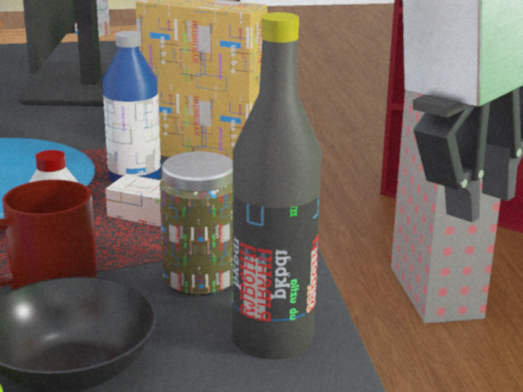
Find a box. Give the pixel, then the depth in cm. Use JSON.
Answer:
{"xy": [202, 69], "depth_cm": 118.9}

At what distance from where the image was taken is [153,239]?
3.385 feet

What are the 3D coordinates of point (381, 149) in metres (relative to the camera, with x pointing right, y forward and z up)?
(0.444, 3.404, 0.171)

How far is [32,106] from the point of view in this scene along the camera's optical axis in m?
1.448

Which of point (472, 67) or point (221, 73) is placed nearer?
point (472, 67)

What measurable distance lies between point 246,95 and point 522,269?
1624 millimetres

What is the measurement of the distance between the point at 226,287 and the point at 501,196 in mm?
436

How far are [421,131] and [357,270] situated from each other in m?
2.097

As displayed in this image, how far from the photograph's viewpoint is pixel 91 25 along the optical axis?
148.3cm

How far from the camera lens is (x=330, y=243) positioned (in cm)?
270.3

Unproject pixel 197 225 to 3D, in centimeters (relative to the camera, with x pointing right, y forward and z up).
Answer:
(-6.2, 88.2, -2.9)

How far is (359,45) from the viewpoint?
15.625 feet

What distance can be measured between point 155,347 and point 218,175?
171 millimetres

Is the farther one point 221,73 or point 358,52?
point 358,52

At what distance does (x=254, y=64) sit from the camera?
1.176 metres

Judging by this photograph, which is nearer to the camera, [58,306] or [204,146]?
[58,306]

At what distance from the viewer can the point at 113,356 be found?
814mm

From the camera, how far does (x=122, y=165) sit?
1156 millimetres
